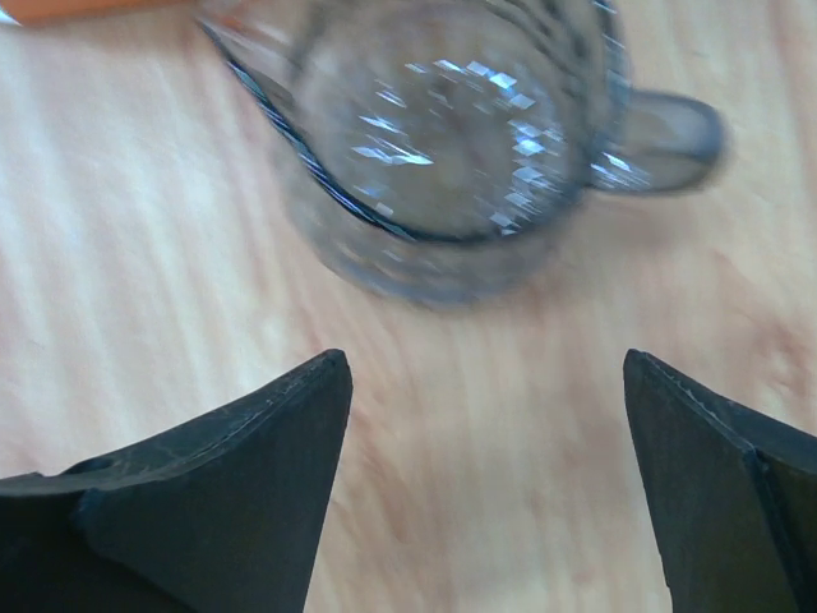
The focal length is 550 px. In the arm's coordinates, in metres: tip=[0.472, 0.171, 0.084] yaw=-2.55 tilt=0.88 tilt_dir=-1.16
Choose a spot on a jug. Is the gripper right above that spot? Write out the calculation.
Jug: pixel (457, 109)
Spot straight below the gripper: (442, 347)
Offset right in the picture ≈ 0.006 m
Offset up in the picture ≈ 0.092 m
Picture right, in the arm's axes = (cos(yaw), sin(yaw)) = (cos(-2.55), sin(-2.55)) = (-0.830, -0.558)
Picture up, in the arm's axes = (-sin(yaw), cos(yaw)) = (0.558, -0.830)
Move = offset right × picture right + offset up × picture up = 0.006 × (-0.830, -0.558) + 0.092 × (0.558, -0.830) = (0.046, -0.080) m
New position = tip + move = (0.472, 0.171) + (0.046, -0.080) = (0.518, 0.091) m
Length of the move = √(0.046² + (-0.080)²) = 0.092 m
Lined up (within 0.02 m)? 0.092 ≥ 0.02, so no
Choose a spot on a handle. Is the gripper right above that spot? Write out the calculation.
Handle: pixel (689, 130)
Spot straight below the gripper: (442, 347)
Offset right in the picture ≈ 0.102 m
Offset up in the picture ≈ 0.087 m
Picture right, in the arm's axes = (cos(yaw), sin(yaw)) = (cos(-2.55), sin(-2.55)) = (-0.830, -0.558)
Picture up, in the arm's axes = (-sin(yaw), cos(yaw)) = (0.558, -0.830)
Move = offset right × picture right + offset up × picture up = 0.102 × (-0.830, -0.558) + 0.087 × (0.558, -0.830) = (-0.036, -0.129) m
New position = tip + move = (0.472, 0.171) + (-0.036, -0.129) = (0.436, 0.042) m
Length of the move = √((-0.036)² + (-0.129)²) = 0.134 m
Lined up (within 0.02 m)? 0.134 ≥ 0.02, so no
